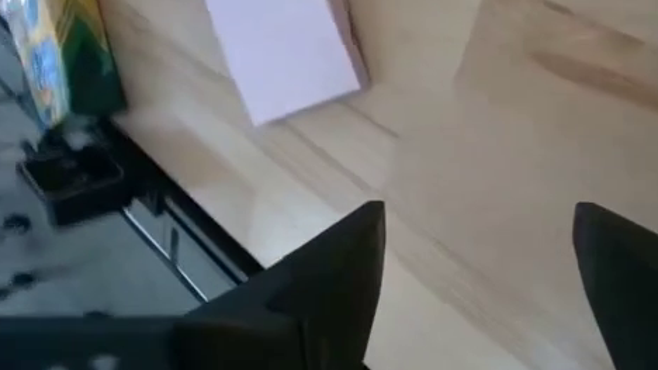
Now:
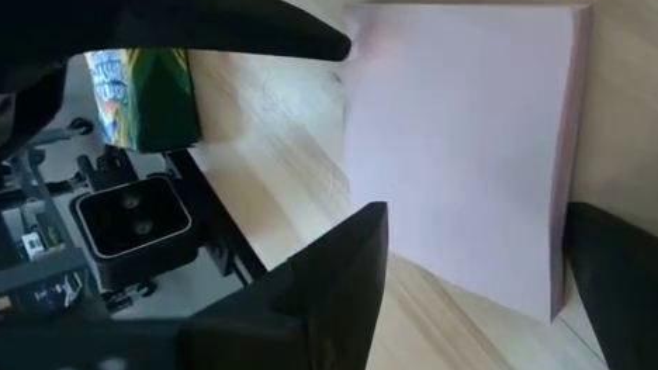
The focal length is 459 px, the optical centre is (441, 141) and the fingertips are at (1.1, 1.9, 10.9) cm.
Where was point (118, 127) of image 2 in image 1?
[52, 108]
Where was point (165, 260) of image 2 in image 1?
[100, 203]
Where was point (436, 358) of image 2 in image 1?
[302, 188]
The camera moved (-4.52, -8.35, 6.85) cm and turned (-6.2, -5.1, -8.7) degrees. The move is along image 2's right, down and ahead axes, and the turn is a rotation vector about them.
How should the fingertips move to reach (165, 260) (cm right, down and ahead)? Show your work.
Match in image 1: (100, 203)
Lens distortion: small
Without the rotation = (100, 203) rotated by (6.2, 5.1, 8.7) degrees = (159, 105)
Shift in y = 105 − 260 = -155 px
Pixels from centre = 105 − 141 = -36 px
Depth = (focal length × move down − pixels from centre × move ahead) / shift = (459 × (-8.35) − (-36) × 6.85) / (-155) = (-3832.65 − (-246.6)) / (-155) = -3586.05 / (-155) = 23.1 cm
Right of the camera ≈ -14.1 cm
Down from the camera ≈ 6.1 cm
Offset = (right, down, depth) − fingertips = (-14.1, 6.1, 23.1) − (1.1, 1.9, 10.9) = (-15.2, 4.2, 12.2) cm
If I closed now, would that point be between the fingertips? no
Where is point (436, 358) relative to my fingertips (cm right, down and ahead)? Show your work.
Match in image 1: (302, 188)
Lens distortion: small
Without the rotation = (302, 188) rotated by (6.2, 5.1, 8.7) degrees = (344, 120)
Shift in y = 120 − 358 = -238 px
Pixels from centre = 120 − 141 = -21 px
Depth = (focal length × move down − pixels from centre × move ahead) / shift = (459 × (-8.35) − (-21) × 6.85) / (-238) = (-3832.65 − (-143.85)) / (-238) = -3688.8 / (-238) = 15.5 cm
Right of the camera = (x − centre x) × depth / focal length = (436 − 441) × 15.5 / 459 = -0.2 cm
Down from the camera = (y − centre y) × depth / focal length = (358 − 141) × 15.5 / 459 = 7.3 cm
Offset = (right, down, depth) − fingertips = (-0.2, 7.3, 15.5) − (1.1, 1.9, 10.9) = (-1.3, 5.4, 4.6) cm
If I closed now, would that point be between the fingertips? no
